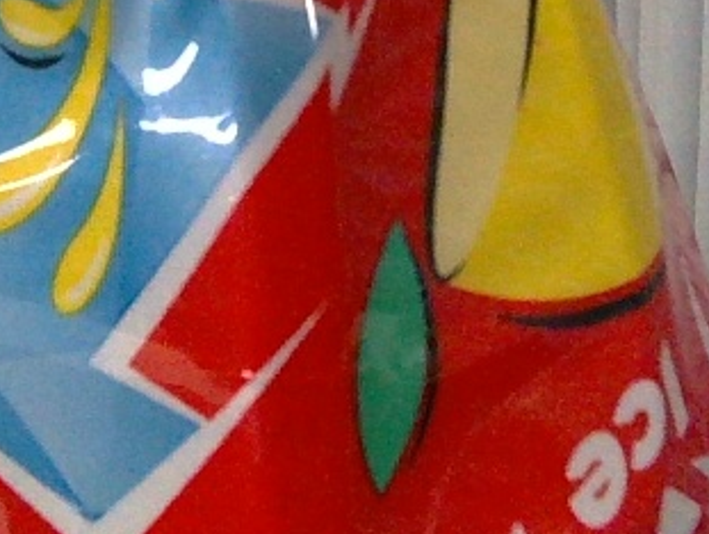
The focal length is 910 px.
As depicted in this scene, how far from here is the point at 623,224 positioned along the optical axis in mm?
65

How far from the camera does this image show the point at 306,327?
0.191 feet

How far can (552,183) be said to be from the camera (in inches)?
2.50

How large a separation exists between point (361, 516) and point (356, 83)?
28 mm

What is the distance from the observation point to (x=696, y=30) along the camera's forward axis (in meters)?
0.509

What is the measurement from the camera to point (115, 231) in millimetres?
57

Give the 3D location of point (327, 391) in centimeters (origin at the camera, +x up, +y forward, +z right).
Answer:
(-0.8, 5.9, -0.2)

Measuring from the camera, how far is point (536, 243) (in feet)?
0.209

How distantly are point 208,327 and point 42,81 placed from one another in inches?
0.74

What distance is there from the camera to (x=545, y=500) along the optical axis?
64 mm

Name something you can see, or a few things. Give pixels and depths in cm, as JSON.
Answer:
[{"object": "ice tea bottle", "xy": [352, 302], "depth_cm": 5.9}]

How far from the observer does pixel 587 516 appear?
0.209ft

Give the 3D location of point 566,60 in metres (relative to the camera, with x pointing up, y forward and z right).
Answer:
(0.014, 0.063, 0.015)
